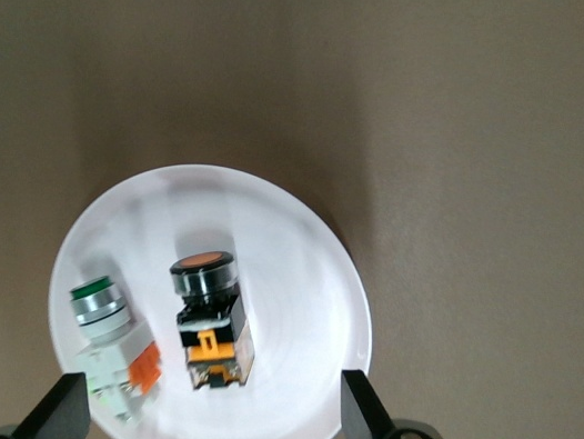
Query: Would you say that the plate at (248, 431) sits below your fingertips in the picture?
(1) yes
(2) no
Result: (1)
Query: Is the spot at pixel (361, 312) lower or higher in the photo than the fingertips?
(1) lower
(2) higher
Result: (2)
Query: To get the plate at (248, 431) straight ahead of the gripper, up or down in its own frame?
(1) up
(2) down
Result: (2)
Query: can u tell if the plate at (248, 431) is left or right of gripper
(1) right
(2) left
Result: (1)
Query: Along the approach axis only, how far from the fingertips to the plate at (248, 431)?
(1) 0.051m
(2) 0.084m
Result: (2)
